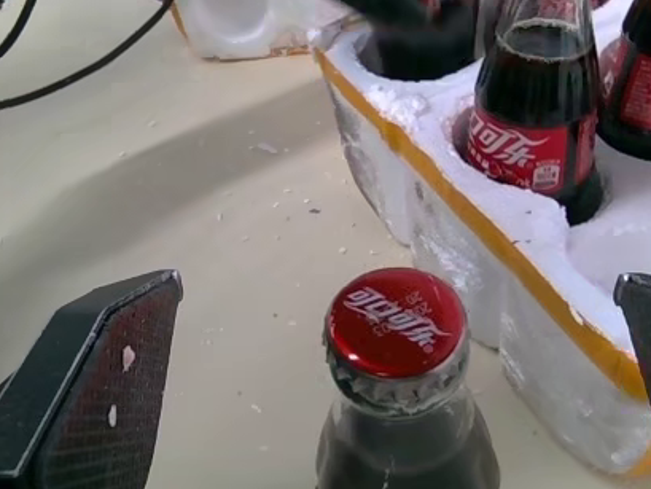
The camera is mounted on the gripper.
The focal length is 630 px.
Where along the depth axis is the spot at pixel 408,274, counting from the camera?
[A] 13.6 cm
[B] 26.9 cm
[A]
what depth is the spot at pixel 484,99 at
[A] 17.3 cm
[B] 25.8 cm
[B]
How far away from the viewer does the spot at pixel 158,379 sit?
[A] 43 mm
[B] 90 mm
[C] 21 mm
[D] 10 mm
[B]
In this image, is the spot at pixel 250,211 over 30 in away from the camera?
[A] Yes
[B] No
[B]
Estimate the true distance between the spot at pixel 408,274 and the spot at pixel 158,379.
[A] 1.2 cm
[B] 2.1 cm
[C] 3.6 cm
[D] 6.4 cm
[D]
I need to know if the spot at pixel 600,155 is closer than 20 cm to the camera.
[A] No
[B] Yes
[A]
